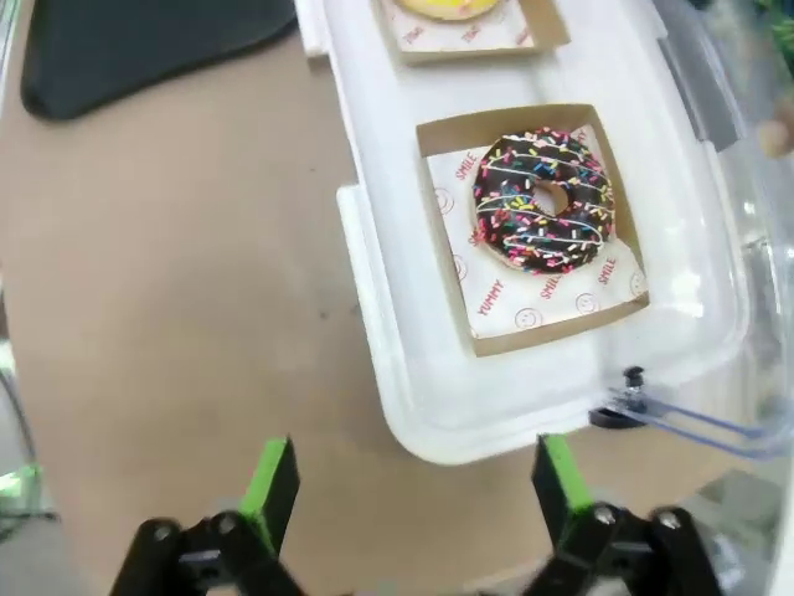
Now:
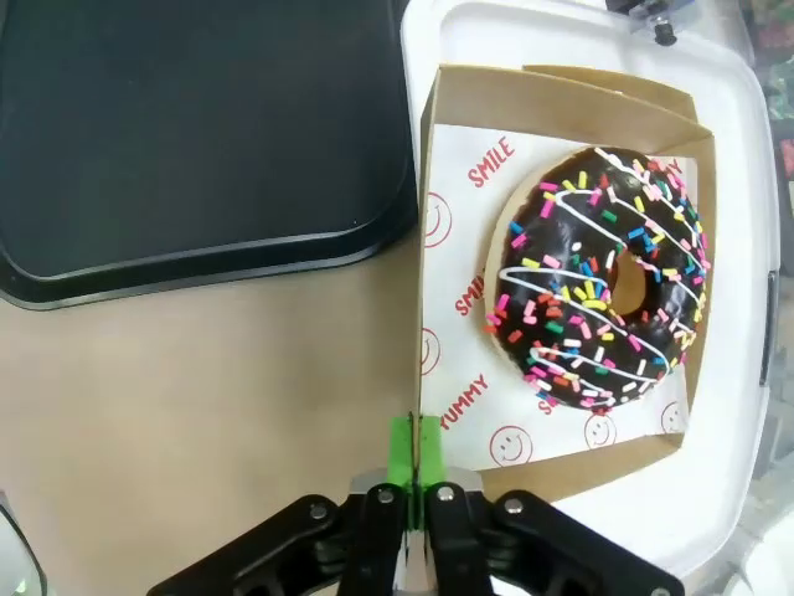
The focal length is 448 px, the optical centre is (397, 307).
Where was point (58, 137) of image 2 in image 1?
[85, 28]
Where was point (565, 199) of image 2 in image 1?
moved
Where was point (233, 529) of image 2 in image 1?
[166, 264]
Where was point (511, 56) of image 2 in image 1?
out of view
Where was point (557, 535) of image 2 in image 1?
on the gripper
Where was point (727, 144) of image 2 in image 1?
out of view
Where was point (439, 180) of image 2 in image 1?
moved
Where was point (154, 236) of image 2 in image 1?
[138, 59]
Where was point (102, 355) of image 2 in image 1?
[93, 138]
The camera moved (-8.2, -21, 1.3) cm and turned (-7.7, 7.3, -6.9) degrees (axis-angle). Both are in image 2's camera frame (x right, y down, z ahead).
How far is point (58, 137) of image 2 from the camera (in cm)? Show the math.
Match in image 1: (85, 28)
Lens distortion: too large to triangulate
Depth ≈ 17.6 cm
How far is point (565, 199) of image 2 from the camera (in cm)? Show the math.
Match in image 1: it moved, so can't triangulate
Depth ≈ 11.6 cm
